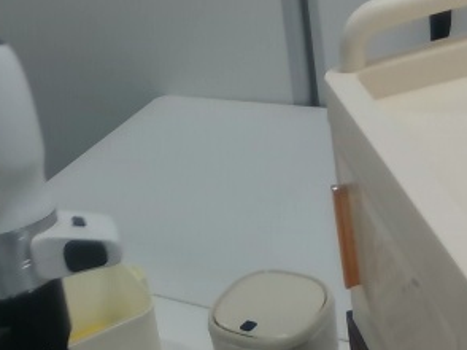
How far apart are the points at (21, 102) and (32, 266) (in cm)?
11.7
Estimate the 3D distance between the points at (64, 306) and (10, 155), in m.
0.134
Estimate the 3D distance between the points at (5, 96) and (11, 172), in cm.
5.2
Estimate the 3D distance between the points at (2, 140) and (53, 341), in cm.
16.0
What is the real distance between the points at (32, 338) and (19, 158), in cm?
13.7
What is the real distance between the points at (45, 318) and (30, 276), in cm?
4.0
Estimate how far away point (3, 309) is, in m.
0.708
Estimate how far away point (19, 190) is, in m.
0.681
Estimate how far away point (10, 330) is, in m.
0.714
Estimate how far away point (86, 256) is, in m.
0.706
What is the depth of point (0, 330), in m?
0.717
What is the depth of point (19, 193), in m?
0.681
